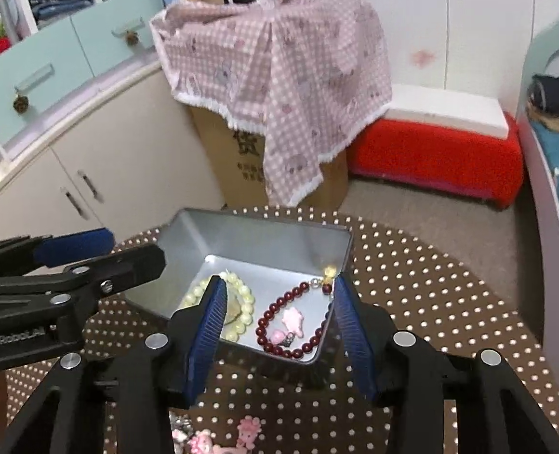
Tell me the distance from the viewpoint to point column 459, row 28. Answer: I'd estimate 884 millimetres.
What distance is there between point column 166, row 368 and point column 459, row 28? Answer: 1438 millimetres or so.
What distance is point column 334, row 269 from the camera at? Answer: Roughly 229 millimetres from the viewpoint.
